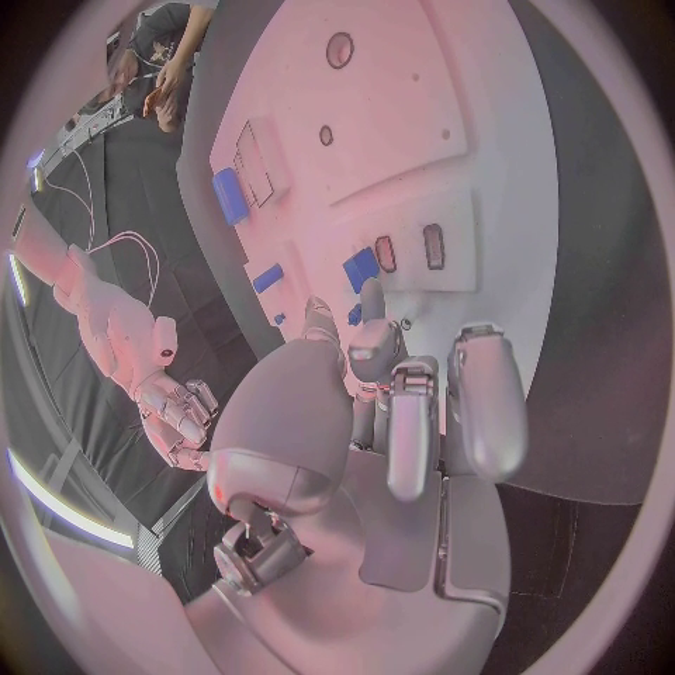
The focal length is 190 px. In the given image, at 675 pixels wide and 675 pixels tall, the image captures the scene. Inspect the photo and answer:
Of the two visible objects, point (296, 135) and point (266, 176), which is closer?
point (296, 135)

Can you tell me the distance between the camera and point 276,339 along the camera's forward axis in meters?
0.435

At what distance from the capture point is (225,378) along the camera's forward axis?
1.102 m

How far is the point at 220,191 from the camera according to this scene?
195 millimetres

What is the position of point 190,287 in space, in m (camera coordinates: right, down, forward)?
(-0.800, -0.218, 0.821)

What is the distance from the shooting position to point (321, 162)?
4.90 inches

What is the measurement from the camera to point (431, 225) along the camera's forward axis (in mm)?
101

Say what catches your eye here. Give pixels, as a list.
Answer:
- board (366, 85)
- small blue peg (356, 314)

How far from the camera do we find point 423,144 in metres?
0.078

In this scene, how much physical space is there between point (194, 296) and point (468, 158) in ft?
3.822

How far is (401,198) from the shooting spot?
0.109m

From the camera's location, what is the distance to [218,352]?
1.031m

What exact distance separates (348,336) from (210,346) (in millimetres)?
1078

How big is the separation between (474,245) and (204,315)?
1186 millimetres

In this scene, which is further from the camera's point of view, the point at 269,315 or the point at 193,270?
the point at 193,270

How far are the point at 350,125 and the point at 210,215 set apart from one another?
43.8 cm

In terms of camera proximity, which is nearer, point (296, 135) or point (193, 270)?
point (296, 135)

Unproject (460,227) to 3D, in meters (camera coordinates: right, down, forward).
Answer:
(0.069, -0.052, 0.091)
